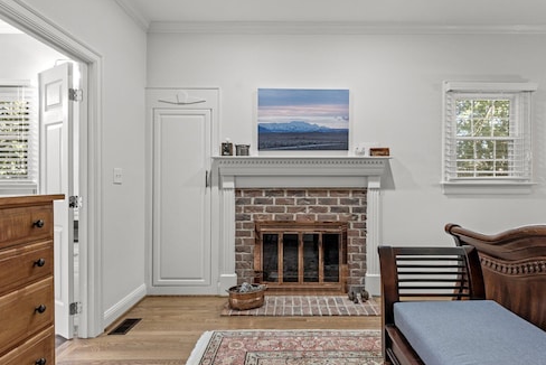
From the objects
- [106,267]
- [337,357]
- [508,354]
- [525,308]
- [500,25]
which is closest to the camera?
[508,354]

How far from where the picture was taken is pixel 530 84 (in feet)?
10.9

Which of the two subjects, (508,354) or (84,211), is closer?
(508,354)

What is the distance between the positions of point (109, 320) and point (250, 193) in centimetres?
164

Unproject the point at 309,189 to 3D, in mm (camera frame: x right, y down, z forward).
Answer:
(374, 74, 3464)

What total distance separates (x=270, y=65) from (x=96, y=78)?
1.61 m

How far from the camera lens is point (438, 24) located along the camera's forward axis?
11.1 ft

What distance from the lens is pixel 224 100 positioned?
138 inches

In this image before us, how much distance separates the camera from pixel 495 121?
3.44 m

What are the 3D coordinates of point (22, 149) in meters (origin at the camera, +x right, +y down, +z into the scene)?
(-2.41, -0.32, 3.40)

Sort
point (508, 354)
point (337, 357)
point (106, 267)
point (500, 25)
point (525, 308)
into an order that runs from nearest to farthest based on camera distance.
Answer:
point (508, 354), point (525, 308), point (337, 357), point (106, 267), point (500, 25)

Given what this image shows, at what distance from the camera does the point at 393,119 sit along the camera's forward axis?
11.4 feet

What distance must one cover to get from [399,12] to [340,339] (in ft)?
9.62

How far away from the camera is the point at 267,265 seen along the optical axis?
351 cm

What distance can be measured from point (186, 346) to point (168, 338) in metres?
0.20

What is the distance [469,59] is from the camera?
3.43 meters

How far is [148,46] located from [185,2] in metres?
0.68

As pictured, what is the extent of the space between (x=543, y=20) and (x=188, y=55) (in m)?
3.56

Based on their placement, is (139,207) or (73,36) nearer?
(73,36)

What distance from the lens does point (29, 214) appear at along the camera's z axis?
4.19 feet

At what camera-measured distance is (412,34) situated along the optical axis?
3436 mm

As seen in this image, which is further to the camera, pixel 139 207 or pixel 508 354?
pixel 139 207

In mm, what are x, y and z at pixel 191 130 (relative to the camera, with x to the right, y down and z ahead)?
(-819, -528, 3504)
